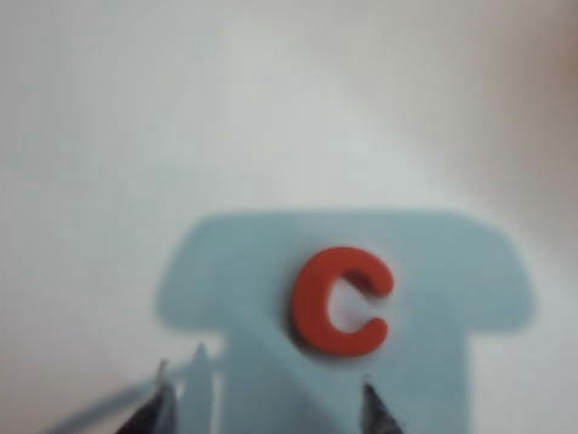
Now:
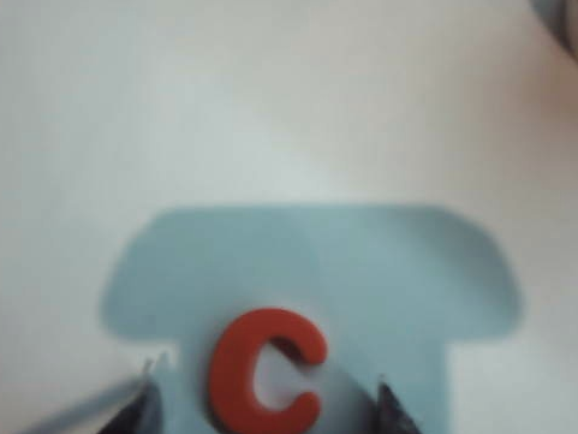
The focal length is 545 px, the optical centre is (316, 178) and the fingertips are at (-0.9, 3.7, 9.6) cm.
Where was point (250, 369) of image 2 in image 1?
[326, 298]
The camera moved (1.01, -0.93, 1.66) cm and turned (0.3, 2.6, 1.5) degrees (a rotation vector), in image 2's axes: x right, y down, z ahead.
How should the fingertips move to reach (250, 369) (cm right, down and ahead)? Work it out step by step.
In image 1: (326, 298)
Lens distortion: small
Without the rotation = (326, 298) rotated by (-0.3, -2.6, -1.5) degrees = (304, 301)
Shift in y = 301 - 369 = -68 px
Pixels from centre = 301 - 178 = 123 px
Depth = (focal length * move down - pixels from centre * move ahead) / shift = (545 * (-0.93) - 123 * 1.66) / (-68) = (-506.85 - 204.18) / (-68) = -711.03 / (-68) = 10.5 cm
Right of the camera = (x - centre x) * depth / focal length = (250 - 316) * 10.5 / 545 = -1.3 cm
Down from the camera = (y - centre y) * depth / focal length = (369 - 178) * 10.5 / 545 = 3.7 cm
Offset = (right, down, depth) - fingertips = (-1.3, 3.7, 10.5) - (-0.9, 3.7, 9.6) = (-0.4, 0.0, 0.9) cm
Is that point where the fingertips would close? maybe
